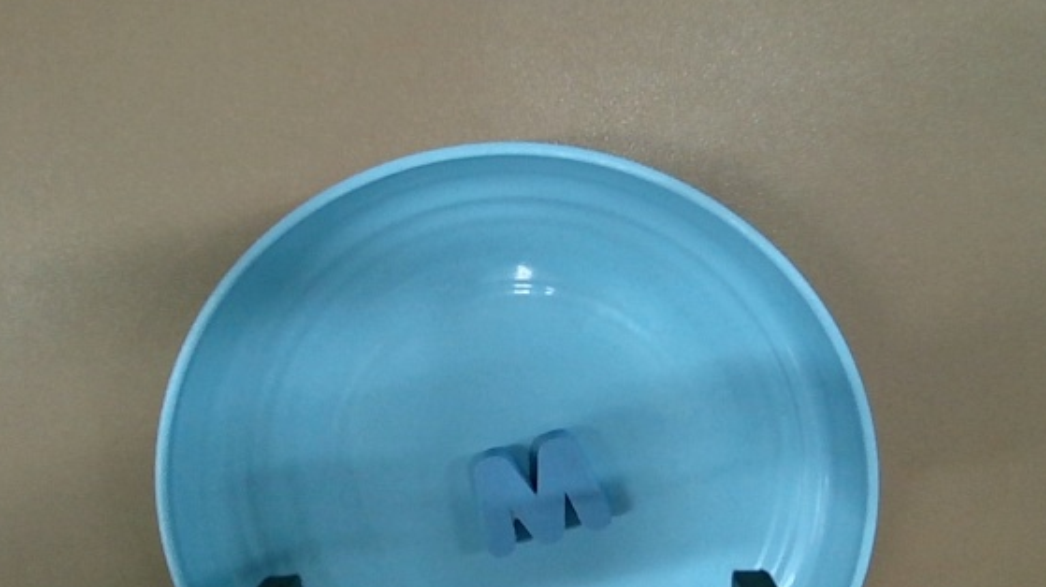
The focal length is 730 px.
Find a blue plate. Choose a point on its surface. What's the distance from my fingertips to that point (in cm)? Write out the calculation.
Where the fingertips would meet: pixel (519, 582), depth ≈ 16.4 cm
Blue plate: pixel (464, 305), depth ≈ 20.7 cm
Forward = object depth - fingertip depth = 20.7 - 16.4 = 4.3 cm
Right of the fingertips ≈ -1.8 cm
Down from the fingertips ≈ -6.4 cm
Straight-line distance = √(forward² + right² + down²) = √(4.3² + (-1.8)² + (-6.4)²) = 7.9 cm
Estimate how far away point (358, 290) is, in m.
0.20
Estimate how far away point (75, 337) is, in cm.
21.4
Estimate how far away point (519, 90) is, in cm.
20.1
